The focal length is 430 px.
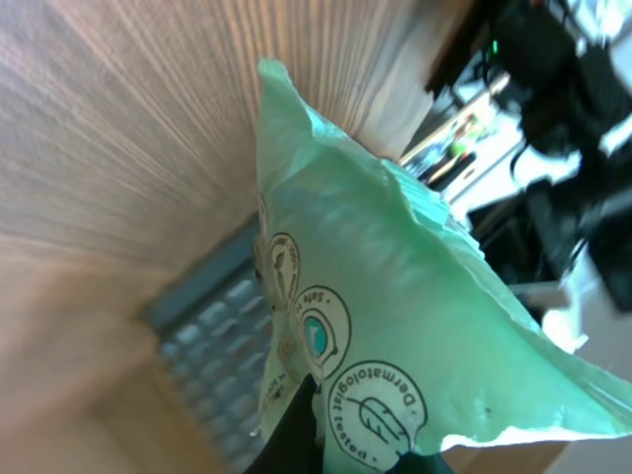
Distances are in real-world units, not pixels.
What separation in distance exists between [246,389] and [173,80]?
0.344 meters

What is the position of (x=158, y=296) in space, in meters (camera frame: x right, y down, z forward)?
(-0.166, 0.064, 0.471)

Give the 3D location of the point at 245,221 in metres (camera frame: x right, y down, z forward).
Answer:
(-0.072, -0.016, 0.451)

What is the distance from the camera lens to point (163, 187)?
258mm

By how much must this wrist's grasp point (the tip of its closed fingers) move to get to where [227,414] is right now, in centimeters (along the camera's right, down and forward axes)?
(-9.7, 14.5, 34.6)

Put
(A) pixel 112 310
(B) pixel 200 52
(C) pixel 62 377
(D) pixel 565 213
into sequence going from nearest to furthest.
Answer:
(B) pixel 200 52, (D) pixel 565 213, (A) pixel 112 310, (C) pixel 62 377

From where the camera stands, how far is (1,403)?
1.366ft

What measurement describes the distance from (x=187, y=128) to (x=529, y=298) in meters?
0.260

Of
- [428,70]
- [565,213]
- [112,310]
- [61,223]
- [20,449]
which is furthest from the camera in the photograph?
[20,449]

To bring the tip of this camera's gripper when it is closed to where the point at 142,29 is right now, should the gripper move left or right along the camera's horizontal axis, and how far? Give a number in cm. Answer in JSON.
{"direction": "left", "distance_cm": 6.6}

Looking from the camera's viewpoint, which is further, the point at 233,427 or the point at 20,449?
the point at 20,449

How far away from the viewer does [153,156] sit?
0.220m

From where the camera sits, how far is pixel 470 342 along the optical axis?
0.063m

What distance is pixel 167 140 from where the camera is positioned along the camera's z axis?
0.216m

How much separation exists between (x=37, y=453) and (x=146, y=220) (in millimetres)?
606

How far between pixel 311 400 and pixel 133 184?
0.189 m

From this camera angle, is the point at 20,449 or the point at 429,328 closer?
the point at 429,328

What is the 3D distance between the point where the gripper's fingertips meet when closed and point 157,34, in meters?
0.135

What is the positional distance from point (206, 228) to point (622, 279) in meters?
0.352

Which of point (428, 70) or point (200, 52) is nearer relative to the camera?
point (200, 52)

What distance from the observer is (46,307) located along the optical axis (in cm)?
29.1

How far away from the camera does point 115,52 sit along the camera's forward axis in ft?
0.482

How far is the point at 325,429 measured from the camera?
0.068 meters

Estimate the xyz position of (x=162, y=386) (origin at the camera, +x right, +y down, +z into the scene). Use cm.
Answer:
(-29.2, 28.7, 84.6)

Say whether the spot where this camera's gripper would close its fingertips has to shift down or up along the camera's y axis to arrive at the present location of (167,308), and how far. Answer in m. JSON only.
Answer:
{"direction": "down", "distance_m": 0.042}

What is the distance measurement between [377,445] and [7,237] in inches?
7.75

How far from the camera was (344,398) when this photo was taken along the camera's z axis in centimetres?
6.7
